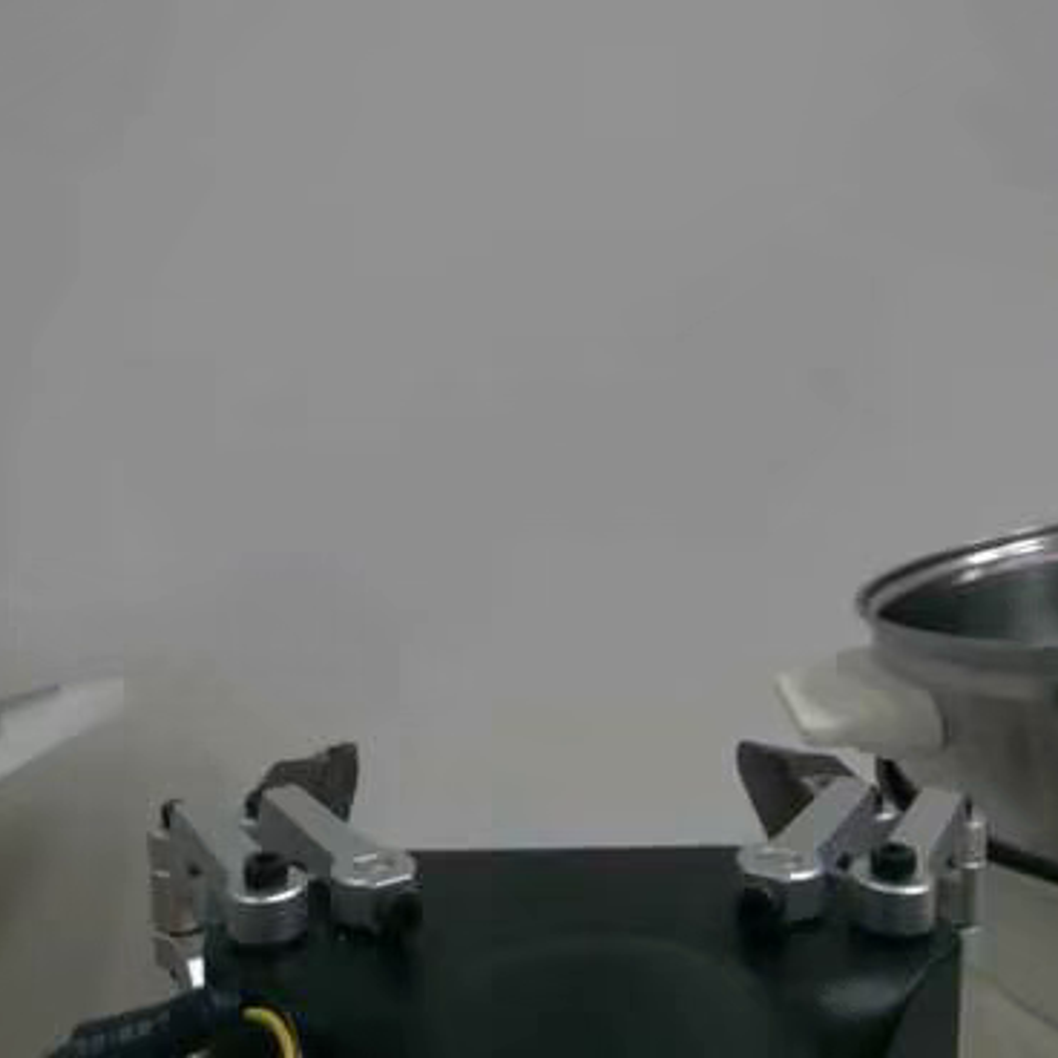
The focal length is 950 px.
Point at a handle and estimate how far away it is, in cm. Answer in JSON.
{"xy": [858, 705], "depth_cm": 33.2}
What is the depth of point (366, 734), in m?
0.718
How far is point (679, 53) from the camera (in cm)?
65.6
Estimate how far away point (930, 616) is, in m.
0.433
